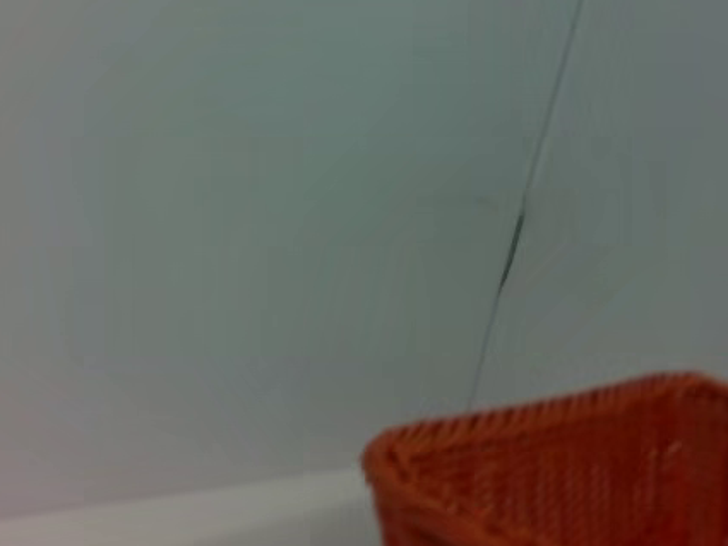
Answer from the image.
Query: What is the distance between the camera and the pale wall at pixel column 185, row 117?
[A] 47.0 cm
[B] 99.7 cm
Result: [A] 47.0 cm
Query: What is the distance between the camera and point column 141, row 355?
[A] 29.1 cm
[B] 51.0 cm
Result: [B] 51.0 cm
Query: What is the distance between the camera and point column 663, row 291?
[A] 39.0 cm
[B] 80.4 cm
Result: [B] 80.4 cm
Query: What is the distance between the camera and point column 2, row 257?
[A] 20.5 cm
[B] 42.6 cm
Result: [B] 42.6 cm
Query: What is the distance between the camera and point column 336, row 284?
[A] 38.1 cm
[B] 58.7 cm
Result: [B] 58.7 cm
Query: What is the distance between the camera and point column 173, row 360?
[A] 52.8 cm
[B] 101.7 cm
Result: [A] 52.8 cm
